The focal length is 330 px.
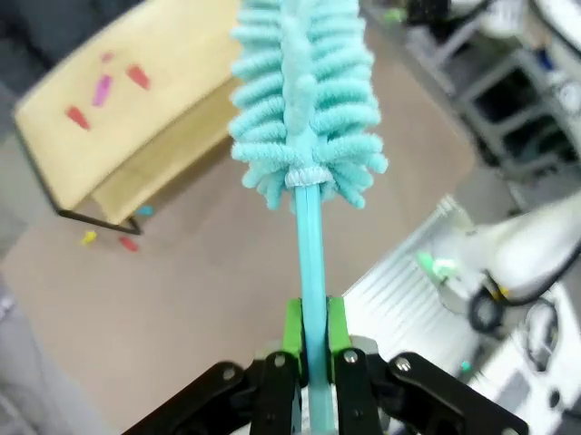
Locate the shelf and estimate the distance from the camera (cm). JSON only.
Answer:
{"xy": [119, 119], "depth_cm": 36.1}

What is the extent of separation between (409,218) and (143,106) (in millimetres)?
641

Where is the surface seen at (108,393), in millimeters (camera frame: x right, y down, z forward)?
(-442, 406, 622)

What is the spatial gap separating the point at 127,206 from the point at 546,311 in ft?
4.094

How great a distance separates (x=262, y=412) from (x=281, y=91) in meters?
0.108

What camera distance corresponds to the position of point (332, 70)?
0.112m

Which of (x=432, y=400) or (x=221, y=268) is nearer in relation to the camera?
(x=432, y=400)

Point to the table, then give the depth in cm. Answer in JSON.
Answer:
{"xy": [172, 68], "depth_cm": 37.8}

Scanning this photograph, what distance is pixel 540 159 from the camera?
1.493 m

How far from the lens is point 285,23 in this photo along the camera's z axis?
106 millimetres

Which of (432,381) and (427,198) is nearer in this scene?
(432,381)

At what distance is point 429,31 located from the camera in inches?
71.13

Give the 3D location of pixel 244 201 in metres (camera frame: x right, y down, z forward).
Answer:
(-0.109, -0.048, 0.719)

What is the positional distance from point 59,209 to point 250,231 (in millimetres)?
429

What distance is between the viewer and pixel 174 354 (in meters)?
0.660

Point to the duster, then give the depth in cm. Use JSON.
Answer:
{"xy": [305, 110], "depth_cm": 10.8}

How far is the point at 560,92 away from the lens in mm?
1135

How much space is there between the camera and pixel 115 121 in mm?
360

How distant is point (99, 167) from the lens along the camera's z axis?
35.2 cm

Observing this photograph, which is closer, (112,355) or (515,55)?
(112,355)
